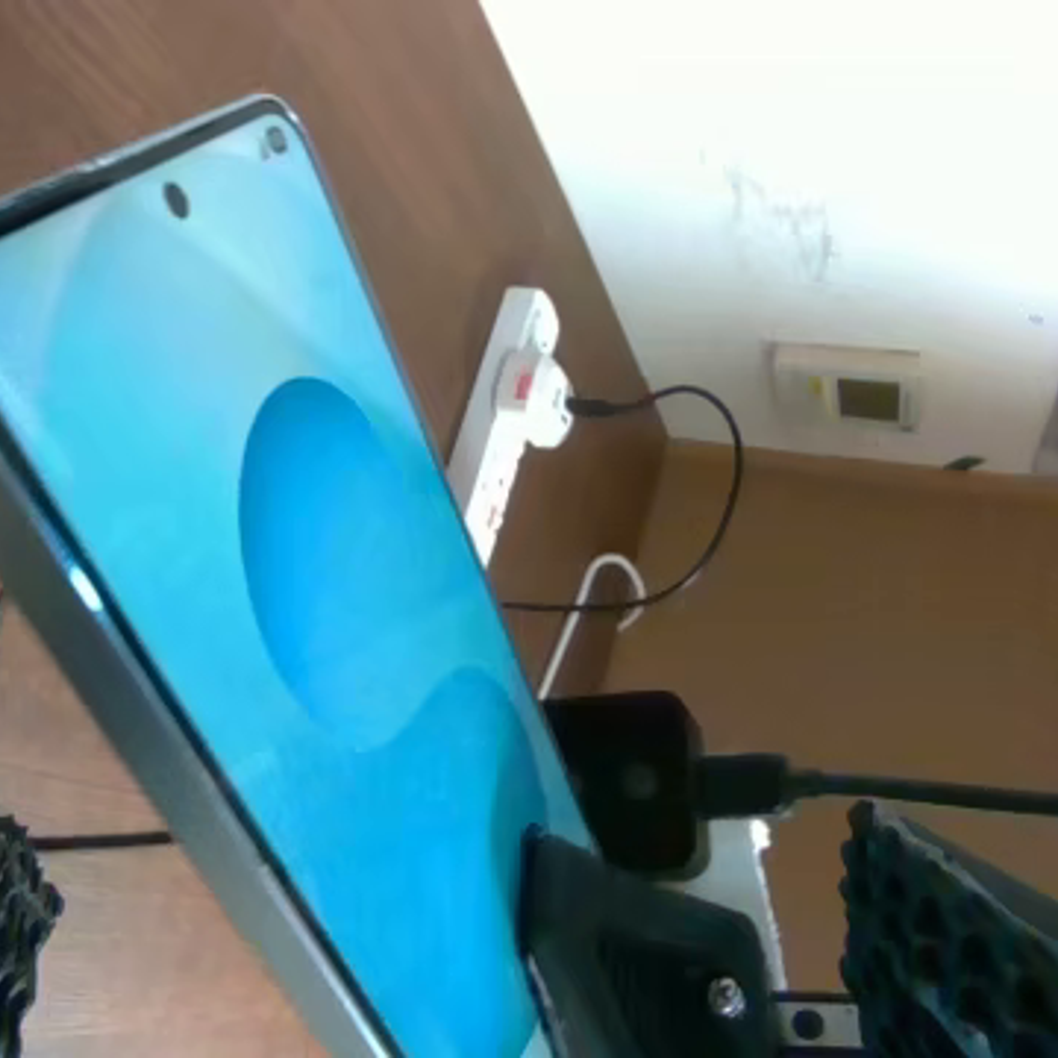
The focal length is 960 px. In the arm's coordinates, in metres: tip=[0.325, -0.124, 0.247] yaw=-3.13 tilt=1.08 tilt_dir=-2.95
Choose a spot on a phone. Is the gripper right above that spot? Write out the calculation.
Phone: pixel (151, 401)
Going straight down, the gripper lands at: (352, 835)
Offset right in the image ≈ -0.009 m
Offset up in the image ≈ 0.046 m
Image right, in the arm's axes = (cos(yaw), sin(yaw)) = (cos(-3.13), sin(-3.13)) = (-1.000, -0.012)
Image up, in the arm's axes = (-sin(yaw), cos(yaw)) = (0.012, -1.000)
Move = offset right · image right + offset up · image up = -0.009 · (-1.000, -0.012) + 0.046 · (0.012, -1.000) = (0.010, -0.046) m
New position = tip + move = (0.325, -0.124) + (0.010, -0.046) = (0.335, -0.170) m
Length of the move = √(0.010² + (-0.046)²) = 0.047 m
Lined up (within 0.02 m)? 0.047 ≥ 0.02, so no
